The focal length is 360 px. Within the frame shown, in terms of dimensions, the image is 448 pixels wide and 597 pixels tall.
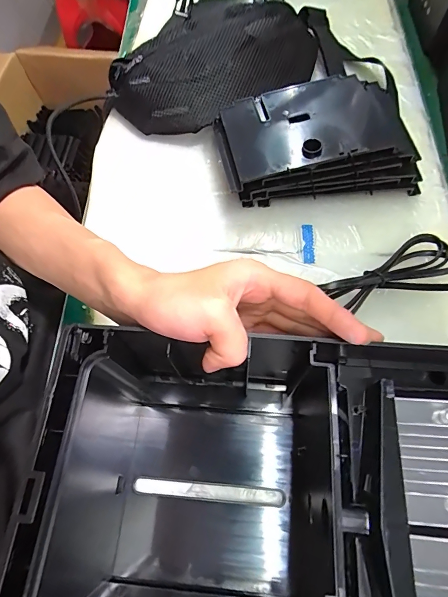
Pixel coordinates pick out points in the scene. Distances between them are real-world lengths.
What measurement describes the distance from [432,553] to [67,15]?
1657 mm

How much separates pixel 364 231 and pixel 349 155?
0.082 m

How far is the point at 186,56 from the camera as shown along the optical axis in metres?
0.454

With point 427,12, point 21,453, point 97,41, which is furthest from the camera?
point 97,41

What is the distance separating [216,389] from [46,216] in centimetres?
21.0

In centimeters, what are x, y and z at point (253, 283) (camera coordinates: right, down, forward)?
(1.8, -0.9, 22.3)

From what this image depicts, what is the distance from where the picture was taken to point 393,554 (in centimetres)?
18.2

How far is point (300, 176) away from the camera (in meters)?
0.382

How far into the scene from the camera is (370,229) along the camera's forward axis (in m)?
0.397

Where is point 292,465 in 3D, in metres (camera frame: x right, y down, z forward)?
(0.058, 0.142, 0.305)

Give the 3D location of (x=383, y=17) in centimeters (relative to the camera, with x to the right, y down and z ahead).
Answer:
(24.2, -42.6, 54.3)

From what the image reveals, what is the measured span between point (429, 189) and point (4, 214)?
446 mm

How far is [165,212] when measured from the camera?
54.9 centimetres

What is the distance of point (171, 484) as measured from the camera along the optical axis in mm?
305

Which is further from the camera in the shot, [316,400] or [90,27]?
[90,27]

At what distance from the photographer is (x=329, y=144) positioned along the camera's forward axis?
372mm

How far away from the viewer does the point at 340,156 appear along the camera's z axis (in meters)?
0.373

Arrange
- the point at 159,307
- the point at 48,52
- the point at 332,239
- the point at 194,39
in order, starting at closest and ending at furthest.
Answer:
the point at 159,307 < the point at 332,239 < the point at 194,39 < the point at 48,52

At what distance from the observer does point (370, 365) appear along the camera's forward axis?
24.6cm

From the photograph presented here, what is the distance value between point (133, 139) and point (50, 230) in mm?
258

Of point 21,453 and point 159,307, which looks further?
point 21,453

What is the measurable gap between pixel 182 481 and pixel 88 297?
0.568 feet
